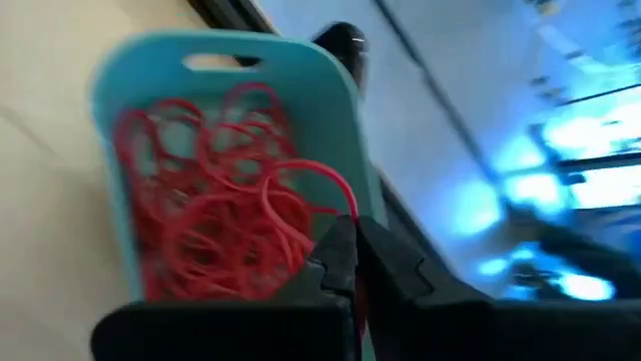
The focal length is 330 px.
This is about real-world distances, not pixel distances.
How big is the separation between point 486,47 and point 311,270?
7.189ft

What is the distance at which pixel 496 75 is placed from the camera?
74.54 inches

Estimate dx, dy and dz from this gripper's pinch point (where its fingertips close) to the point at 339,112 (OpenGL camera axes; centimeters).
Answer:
(-0.1, 5.3, -6.1)

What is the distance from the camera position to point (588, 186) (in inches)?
86.76

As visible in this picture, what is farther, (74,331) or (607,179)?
(607,179)

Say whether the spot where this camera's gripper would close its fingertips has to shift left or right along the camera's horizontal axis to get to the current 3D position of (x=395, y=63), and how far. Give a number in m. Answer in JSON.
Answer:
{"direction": "right", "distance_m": 0.330}

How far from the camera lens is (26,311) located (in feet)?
0.440

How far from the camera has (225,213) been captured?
0.168m

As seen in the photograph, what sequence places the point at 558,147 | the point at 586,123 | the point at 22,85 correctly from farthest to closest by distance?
the point at 586,123, the point at 558,147, the point at 22,85

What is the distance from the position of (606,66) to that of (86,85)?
3888mm

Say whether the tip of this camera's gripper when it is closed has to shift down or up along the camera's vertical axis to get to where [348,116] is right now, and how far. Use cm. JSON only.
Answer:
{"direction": "up", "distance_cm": 5.1}

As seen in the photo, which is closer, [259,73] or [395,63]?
[259,73]

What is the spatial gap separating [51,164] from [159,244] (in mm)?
58

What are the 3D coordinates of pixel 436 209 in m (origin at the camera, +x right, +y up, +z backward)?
(0.546, -0.136, -1.534)

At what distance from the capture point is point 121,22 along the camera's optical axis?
0.539 ft

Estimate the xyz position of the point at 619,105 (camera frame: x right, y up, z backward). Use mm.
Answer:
(2541, 630, -2742)

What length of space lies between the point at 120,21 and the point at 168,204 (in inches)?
3.79

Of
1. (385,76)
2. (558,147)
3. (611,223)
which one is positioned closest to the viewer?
(385,76)

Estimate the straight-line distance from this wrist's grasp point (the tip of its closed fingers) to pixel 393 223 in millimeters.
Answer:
128

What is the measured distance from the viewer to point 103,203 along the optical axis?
0.499 ft

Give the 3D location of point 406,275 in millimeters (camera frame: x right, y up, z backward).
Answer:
(18, -19, -67)

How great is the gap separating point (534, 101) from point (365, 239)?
8.197ft

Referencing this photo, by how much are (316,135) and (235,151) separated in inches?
1.81

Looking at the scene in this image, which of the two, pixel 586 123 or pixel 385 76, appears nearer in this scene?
pixel 385 76

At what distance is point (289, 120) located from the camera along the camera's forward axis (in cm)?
19.4

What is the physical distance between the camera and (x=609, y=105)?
2.705 m

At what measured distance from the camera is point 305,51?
0.497 ft
